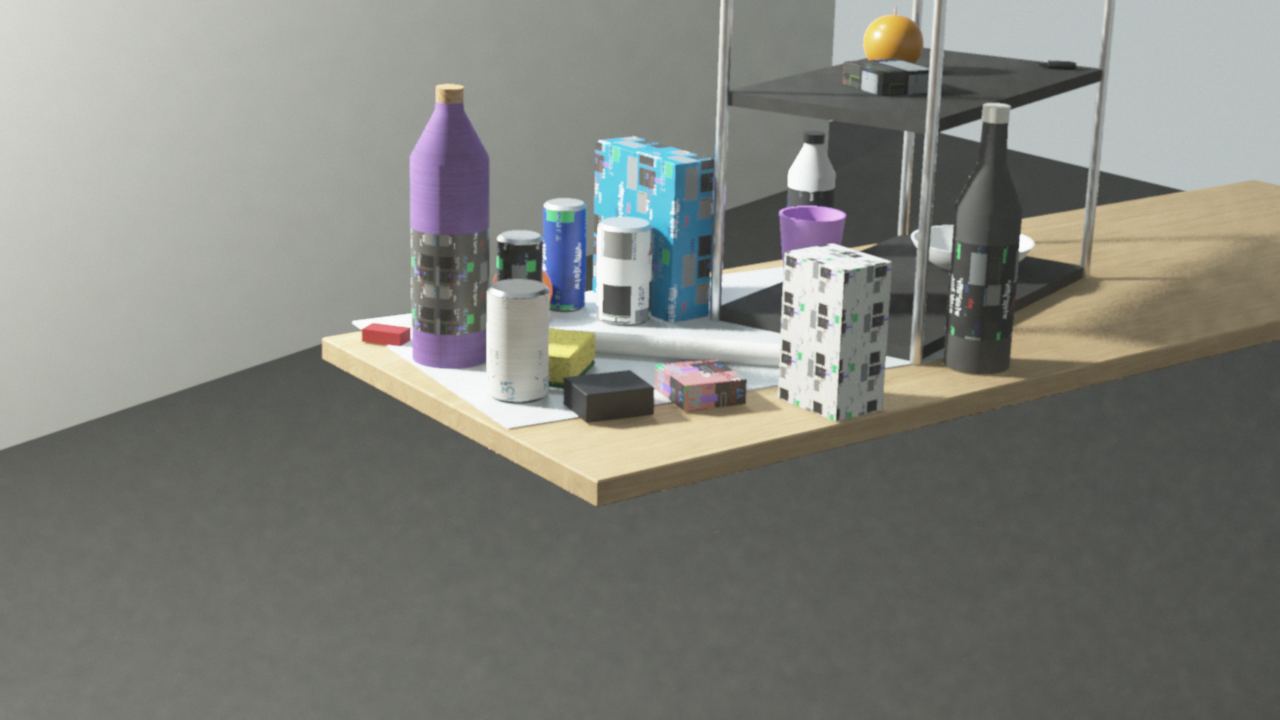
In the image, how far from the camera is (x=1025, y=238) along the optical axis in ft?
8.780

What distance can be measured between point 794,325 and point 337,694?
61.03 inches

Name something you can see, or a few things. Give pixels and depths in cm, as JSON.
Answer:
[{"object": "plug", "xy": [1058, 65], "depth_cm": 259.1}]

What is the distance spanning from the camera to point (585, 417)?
6.813 ft

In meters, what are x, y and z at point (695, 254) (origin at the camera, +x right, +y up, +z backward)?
(0.068, 0.128, -2.432)

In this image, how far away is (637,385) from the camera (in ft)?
6.896

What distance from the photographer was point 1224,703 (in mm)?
3439

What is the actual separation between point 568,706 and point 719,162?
1.295 m

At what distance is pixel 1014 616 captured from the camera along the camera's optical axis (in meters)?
3.761

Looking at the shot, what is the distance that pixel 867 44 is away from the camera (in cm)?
253.2

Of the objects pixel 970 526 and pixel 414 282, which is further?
pixel 970 526

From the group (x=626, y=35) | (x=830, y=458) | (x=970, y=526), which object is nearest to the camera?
(x=970, y=526)

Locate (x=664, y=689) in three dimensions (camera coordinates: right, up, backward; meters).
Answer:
(0.042, -0.567, -3.438)

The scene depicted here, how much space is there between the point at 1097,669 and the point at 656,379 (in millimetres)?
1672

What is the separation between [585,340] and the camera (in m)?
2.227

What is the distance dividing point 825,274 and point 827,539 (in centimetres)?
207.8

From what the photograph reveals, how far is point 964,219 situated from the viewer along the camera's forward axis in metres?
2.234
